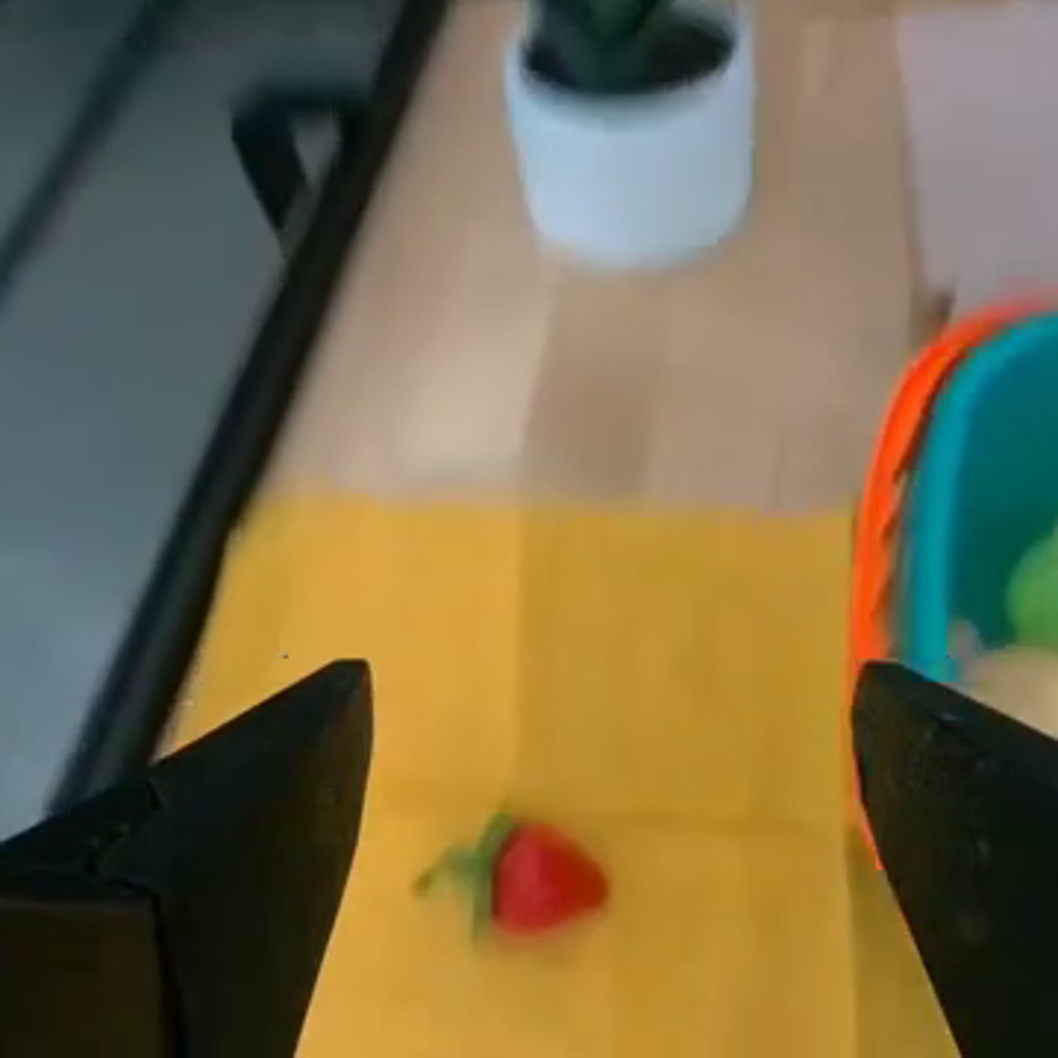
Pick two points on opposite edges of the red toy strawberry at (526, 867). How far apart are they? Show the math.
Physical size ≈ 3.1 cm
Edges: (489, 925), (552, 829)
Size in the image = √((552 - 489)² + (925 - 829)²) = 115 px
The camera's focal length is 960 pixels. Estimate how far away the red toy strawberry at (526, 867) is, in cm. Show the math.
Distance = focal length × physical size / size in the image = 960 × 3.1 / 115 = 25.9 cm
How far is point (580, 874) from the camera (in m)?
0.269
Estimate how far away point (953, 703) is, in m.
0.094
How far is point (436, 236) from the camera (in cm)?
44.9
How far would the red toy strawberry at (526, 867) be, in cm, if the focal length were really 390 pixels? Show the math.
Distance = focal length × physical size / size in the image = 390 × 3.1 / 115 = 10.5 cm
